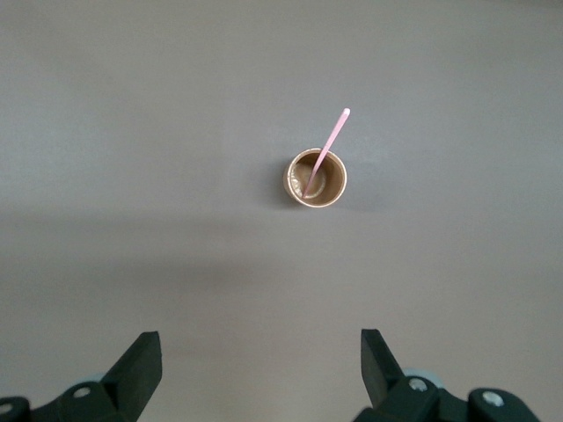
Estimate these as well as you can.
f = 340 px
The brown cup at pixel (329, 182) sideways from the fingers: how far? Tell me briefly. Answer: 8.8 cm right, more or less.
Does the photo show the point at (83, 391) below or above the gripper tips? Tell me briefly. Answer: The point at (83, 391) appears below the gripper tips in the photo.
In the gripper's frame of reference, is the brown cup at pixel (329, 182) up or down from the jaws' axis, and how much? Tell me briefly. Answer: The gripper should go 6.3 cm up.
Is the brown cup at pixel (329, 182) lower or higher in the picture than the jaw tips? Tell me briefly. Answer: The brown cup at pixel (329, 182) is higher in the picture.
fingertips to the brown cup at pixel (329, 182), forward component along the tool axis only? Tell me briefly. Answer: 39.3 cm along the approach axis.
